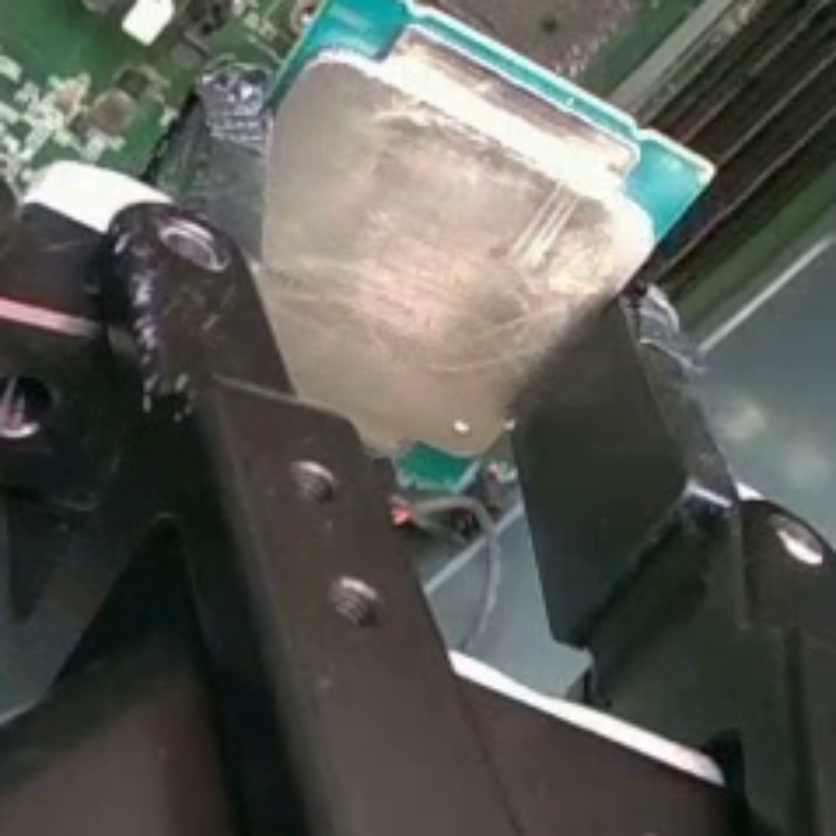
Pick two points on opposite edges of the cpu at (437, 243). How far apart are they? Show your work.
True size ≈ 3.9 cm
Edge pixels: (262, 143), (575, 322)
Size in pixels = √((575 − 262)² + (322 − 143)²) = 361 px
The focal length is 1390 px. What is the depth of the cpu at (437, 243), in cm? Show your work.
Distance from the camera = focal length × true size / size in pixels = 1390 × 3.9 / 361 = 15.0 cm
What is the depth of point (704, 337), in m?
0.327
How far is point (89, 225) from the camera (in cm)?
12.0
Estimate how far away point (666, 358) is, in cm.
14.3
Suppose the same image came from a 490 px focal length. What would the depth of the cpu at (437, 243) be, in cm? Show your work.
Distance from the camera = focal length × true size / size in pixels = 490 × 3.9 / 361 = 5.3 cm
